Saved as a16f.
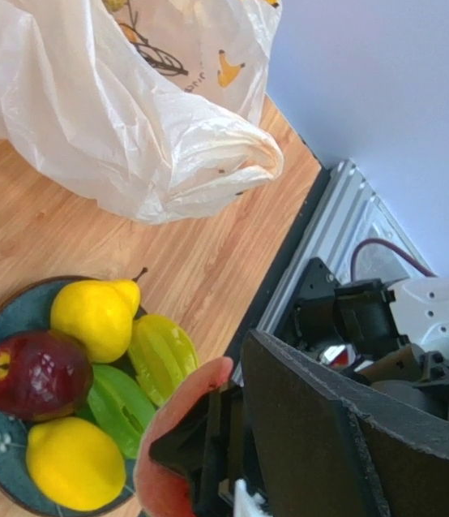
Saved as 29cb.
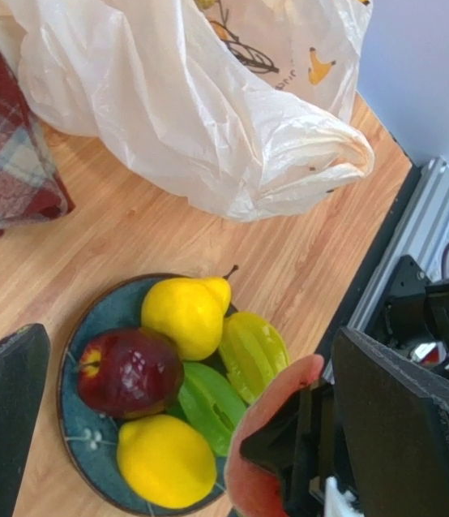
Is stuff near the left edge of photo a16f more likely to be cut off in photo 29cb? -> No
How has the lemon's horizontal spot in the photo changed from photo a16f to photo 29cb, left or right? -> Right
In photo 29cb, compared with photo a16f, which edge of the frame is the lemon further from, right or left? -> Left
